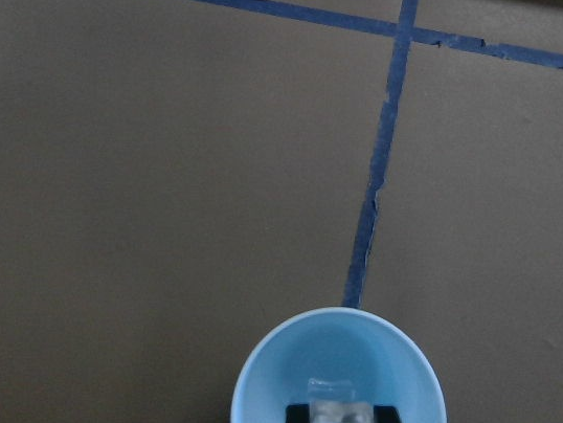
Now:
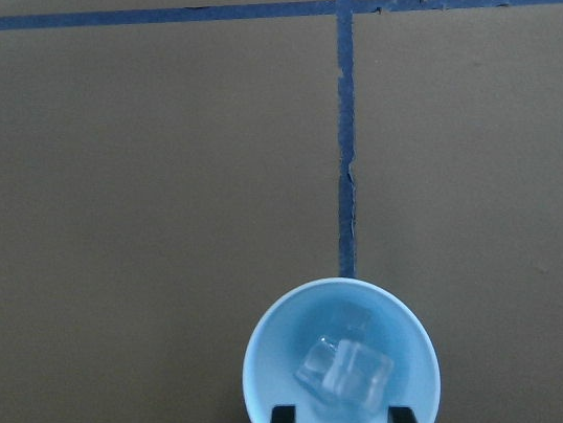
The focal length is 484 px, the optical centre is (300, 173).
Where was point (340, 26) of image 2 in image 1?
[396, 51]
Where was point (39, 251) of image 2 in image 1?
[34, 208]
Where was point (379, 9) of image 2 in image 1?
[439, 43]
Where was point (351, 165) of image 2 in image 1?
[378, 193]
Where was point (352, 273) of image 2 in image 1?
[356, 304]
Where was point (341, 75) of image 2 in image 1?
[387, 100]
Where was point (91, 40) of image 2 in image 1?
[140, 5]
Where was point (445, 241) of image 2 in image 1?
[458, 293]
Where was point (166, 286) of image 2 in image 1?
[160, 274]
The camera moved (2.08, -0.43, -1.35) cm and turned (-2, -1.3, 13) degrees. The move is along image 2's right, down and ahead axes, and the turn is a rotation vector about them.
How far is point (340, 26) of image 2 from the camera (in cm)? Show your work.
In image 1: (396, 51)
Lens distortion: small
With the camera's turn undone = (396, 51) rotated by (2, 1.3, -13) degrees = (376, 12)
Disparity in x = 376 - 340 = 36 px
Pixels from centre = 376 - 300 = 76 px
Depth = (focal length * move right - pixels from centre * move ahead) / disparity = (484 * 2.08 - 76 * (-1.35)) / 36 = (1006.72 - (-102.6)) / 36 = 1109.32 / 36 = 30.8 cm
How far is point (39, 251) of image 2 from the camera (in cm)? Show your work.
In image 1: (34, 208)
Lens distortion: small
With the camera's turn undone = (34, 208) rotated by (2, 1.3, -13) degrees = (62, 248)
Disparity in x = 62 - 39 = 23 px
Pixels from centre = 62 - 300 = -238 px
Depth = (focal length * move right - pixels from centre * move ahead) / disparity = (484 * 2.08 - (-238) * (-1.35)) / 23 = (1006.72 - 321.3) / 23 = 685.42 / 23 = 29.8 cm
